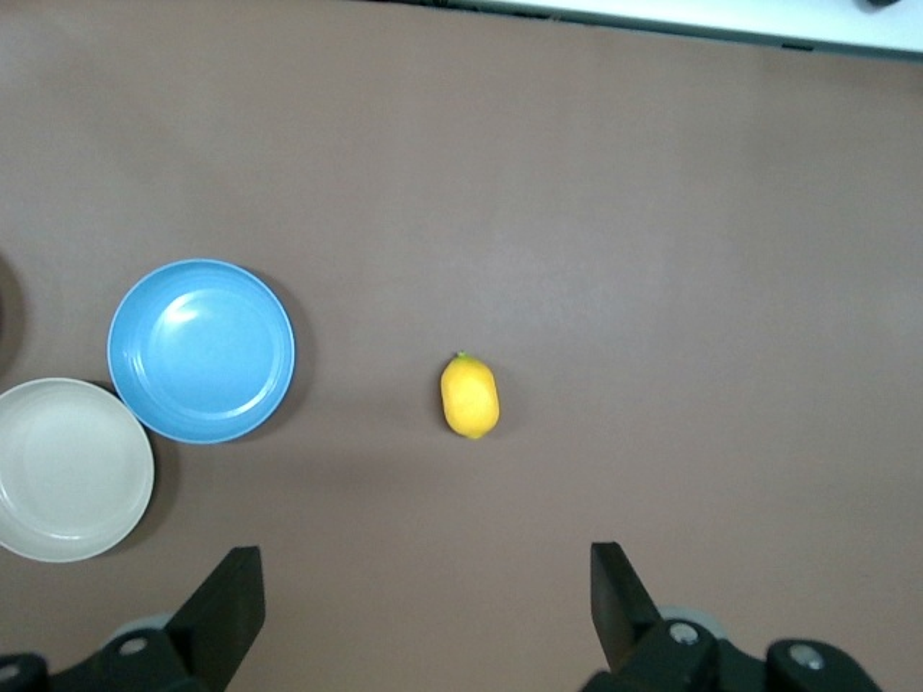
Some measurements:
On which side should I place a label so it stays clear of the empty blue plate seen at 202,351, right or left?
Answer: right
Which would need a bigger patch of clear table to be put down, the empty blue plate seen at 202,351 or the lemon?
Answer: the empty blue plate
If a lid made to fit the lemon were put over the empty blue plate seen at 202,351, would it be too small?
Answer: yes
